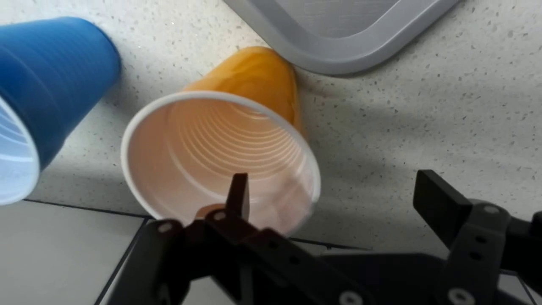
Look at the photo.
From the lens, the grey tray seen at (x=338, y=53) is about 0.210 m away.
The camera depth at point (x=4, y=93) is 0.135 m.
From the grey tray seen at (x=338, y=53) to point (x=99, y=200) it is 0.294 m.
Taking point (x=469, y=203) as the reference, point (x=31, y=207) is farther away by 0.224 m.
Of point (x=99, y=200) and point (x=500, y=40), the one sitting further away is point (x=99, y=200).
Point (x=480, y=173) lies at roughly 0.264 m from the camera.
